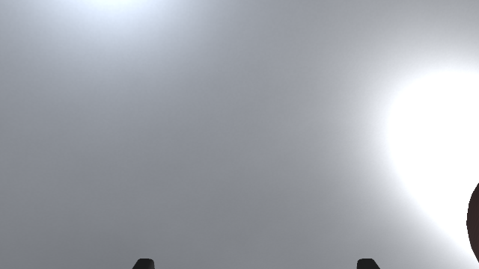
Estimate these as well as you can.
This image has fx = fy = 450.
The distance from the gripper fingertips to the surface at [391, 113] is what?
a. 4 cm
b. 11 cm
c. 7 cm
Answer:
c
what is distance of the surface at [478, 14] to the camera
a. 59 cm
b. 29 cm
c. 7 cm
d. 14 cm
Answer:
d
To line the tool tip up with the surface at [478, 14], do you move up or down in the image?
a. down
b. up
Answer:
b
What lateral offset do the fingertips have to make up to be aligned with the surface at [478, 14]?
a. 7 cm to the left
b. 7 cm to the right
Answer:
b
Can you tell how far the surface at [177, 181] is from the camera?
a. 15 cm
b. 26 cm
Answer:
a
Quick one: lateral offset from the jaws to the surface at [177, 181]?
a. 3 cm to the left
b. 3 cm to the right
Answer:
a
